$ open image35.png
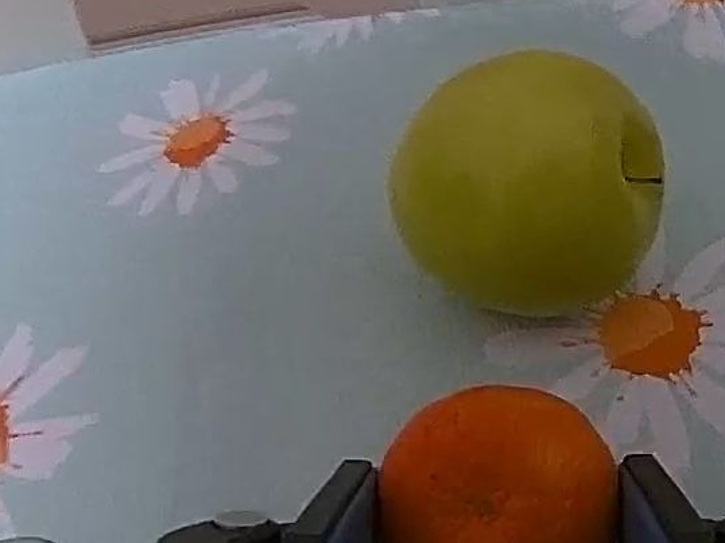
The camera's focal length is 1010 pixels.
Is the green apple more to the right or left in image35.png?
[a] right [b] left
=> a
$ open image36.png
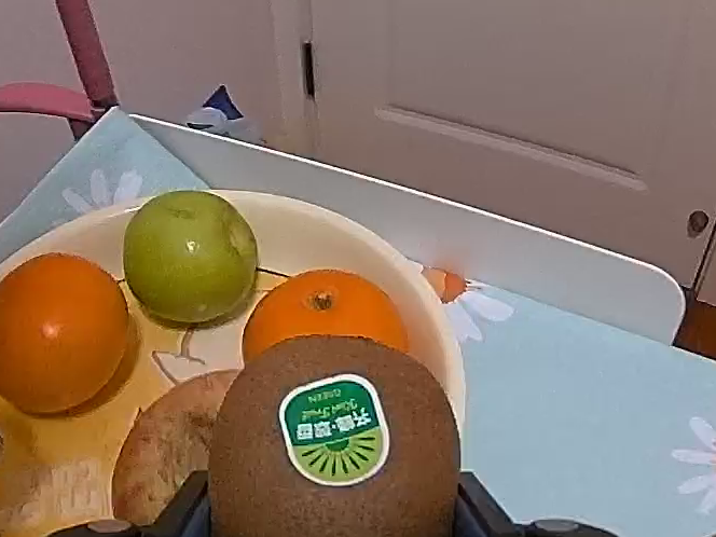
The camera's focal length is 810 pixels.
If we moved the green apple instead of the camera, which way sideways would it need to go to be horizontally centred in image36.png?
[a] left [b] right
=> b
